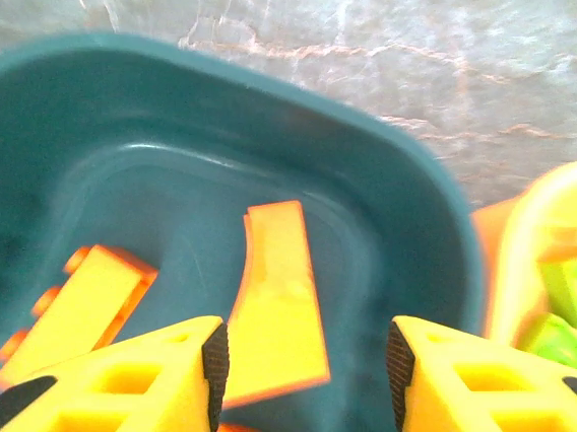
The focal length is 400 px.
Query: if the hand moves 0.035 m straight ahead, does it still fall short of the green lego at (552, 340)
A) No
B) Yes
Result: B)
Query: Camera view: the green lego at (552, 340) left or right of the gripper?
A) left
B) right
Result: B)
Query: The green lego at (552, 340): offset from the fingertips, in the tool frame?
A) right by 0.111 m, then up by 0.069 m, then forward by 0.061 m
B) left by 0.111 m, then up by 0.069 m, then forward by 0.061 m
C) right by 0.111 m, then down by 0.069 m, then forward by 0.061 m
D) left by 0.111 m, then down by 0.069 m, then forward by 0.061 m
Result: C)
